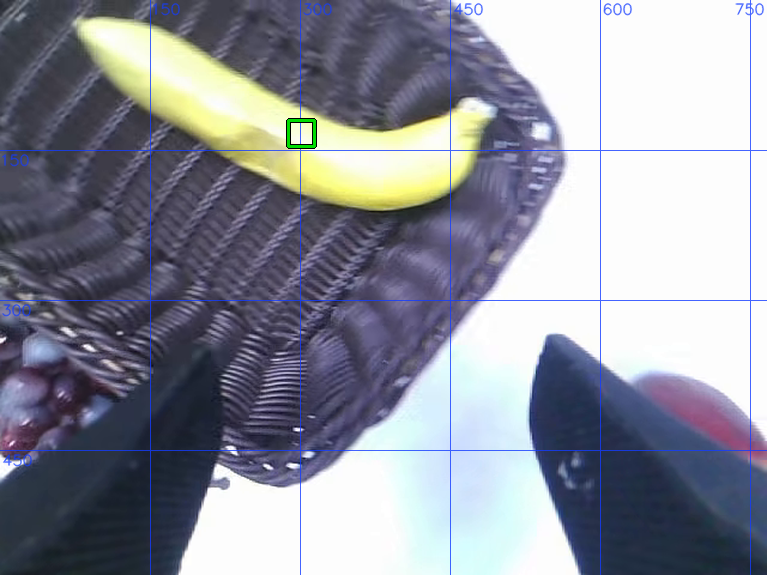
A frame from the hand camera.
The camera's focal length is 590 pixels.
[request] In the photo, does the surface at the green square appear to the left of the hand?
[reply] Yes.
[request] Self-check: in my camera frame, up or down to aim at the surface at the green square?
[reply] Up.
